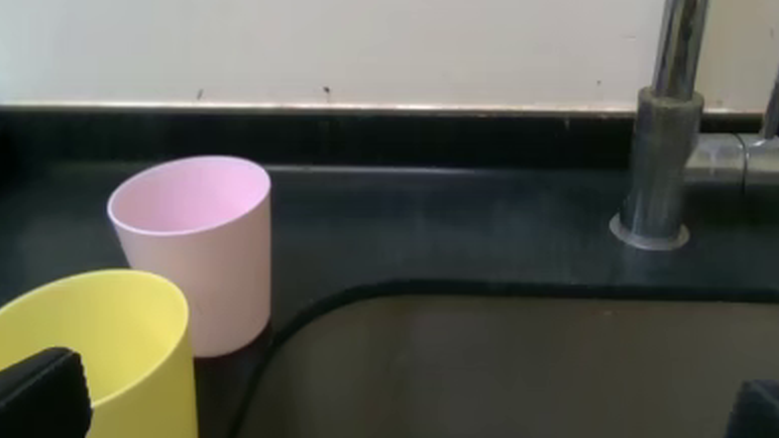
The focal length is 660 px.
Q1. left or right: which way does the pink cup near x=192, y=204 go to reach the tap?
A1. right

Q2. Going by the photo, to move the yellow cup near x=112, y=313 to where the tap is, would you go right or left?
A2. right

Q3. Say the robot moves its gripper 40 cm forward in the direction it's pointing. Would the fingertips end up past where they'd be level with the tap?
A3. Yes.

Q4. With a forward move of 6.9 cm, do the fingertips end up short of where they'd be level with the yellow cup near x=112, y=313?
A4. Yes.

